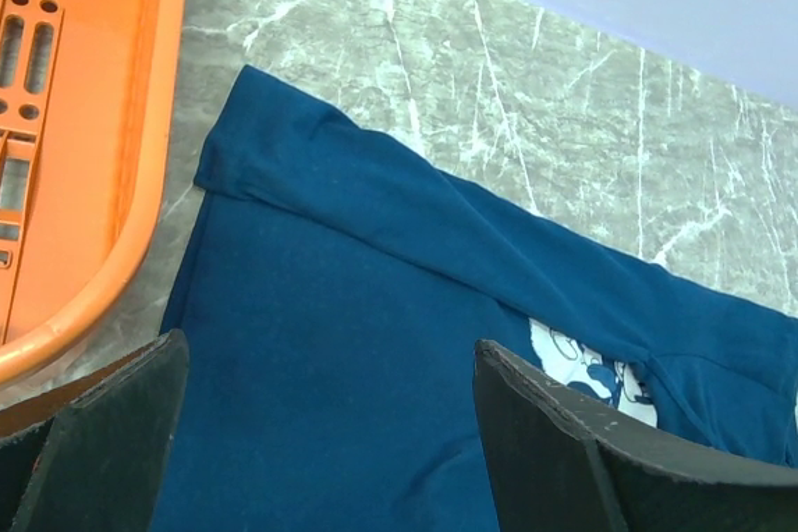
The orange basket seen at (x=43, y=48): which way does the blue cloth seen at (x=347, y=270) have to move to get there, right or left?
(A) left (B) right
A
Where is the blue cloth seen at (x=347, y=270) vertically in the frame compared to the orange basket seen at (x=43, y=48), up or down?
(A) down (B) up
A
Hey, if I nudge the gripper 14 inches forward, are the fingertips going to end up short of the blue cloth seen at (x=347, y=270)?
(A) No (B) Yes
A
